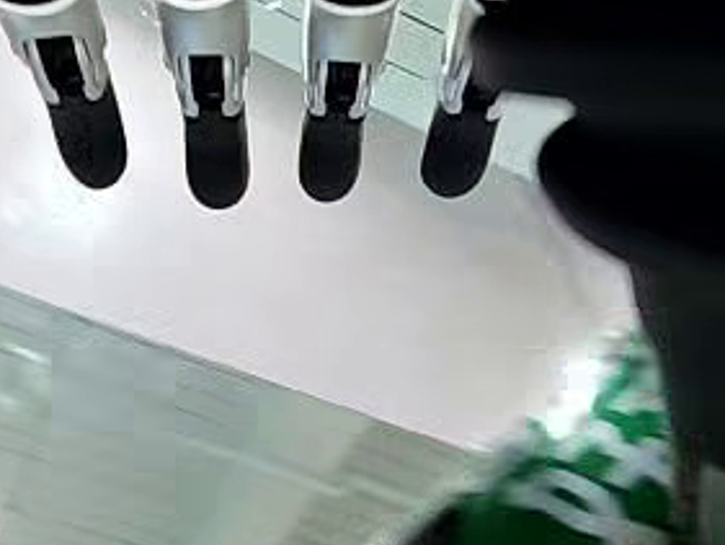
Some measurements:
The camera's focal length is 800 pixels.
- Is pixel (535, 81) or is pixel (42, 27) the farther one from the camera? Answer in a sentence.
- In terms of distance to the camera, between pixel (535, 81) and pixel (42, 27) the larger belongs to pixel (42, 27).
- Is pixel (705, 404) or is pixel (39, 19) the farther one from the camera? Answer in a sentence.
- In terms of distance to the camera, between pixel (705, 404) and pixel (39, 19) the larger belongs to pixel (39, 19).
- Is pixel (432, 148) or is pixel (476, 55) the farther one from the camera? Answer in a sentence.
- In terms of distance to the camera, between pixel (432, 148) and pixel (476, 55) the larger belongs to pixel (432, 148).
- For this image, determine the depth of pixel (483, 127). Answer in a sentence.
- The range from the camera to pixel (483, 127) is 0.188m.
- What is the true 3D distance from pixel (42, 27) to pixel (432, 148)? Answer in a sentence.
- The 3D distance between pixel (42, 27) and pixel (432, 148) comes to 0.096m.
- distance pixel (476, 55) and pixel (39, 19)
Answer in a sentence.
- distance from pixel (476, 55) to pixel (39, 19) is roughly 0.096m
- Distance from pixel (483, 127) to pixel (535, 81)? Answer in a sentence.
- The 3D distance between pixel (535, 81) and pixel (483, 127) comes to 0.131m.
